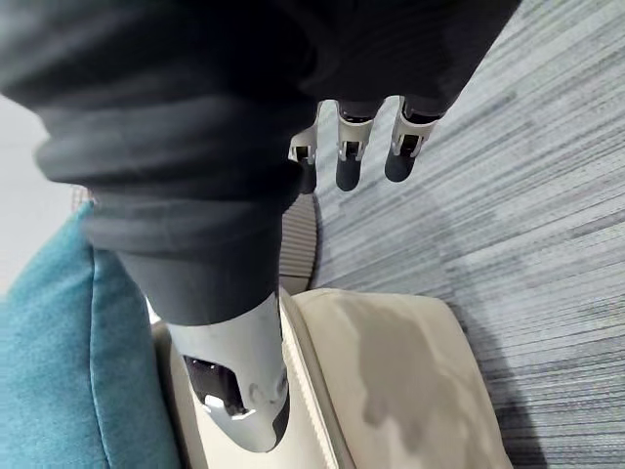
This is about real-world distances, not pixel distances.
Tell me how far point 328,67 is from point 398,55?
18mm

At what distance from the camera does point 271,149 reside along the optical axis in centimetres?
5.8

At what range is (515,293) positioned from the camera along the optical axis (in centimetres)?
51.8

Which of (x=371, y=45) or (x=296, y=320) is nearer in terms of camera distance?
(x=371, y=45)

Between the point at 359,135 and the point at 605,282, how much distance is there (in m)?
0.527

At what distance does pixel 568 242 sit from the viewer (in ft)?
1.571

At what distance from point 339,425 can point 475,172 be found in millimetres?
539

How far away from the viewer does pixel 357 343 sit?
340 millimetres

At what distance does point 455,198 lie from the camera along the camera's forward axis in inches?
23.92

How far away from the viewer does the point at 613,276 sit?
437mm

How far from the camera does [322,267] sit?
826mm

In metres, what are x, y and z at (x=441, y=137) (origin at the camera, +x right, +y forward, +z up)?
(0.295, 0.636, 0.235)

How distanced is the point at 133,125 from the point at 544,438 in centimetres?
66.7

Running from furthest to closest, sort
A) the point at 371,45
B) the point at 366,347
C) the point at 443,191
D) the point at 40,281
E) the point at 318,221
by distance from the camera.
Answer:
1. the point at 318,221
2. the point at 443,191
3. the point at 366,347
4. the point at 40,281
5. the point at 371,45

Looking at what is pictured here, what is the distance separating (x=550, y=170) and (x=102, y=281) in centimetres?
67.9

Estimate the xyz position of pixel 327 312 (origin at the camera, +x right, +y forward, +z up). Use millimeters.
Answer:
(26, 336, -76)

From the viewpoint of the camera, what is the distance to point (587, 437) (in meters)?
0.428

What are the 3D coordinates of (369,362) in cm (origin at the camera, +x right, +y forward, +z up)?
(7.4, 33.8, -13.3)

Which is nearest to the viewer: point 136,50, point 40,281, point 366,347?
point 136,50

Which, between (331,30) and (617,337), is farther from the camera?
(617,337)

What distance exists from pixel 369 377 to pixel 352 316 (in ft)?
0.228

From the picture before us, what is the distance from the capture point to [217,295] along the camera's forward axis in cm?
6.5

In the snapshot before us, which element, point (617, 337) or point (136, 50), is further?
point (617, 337)
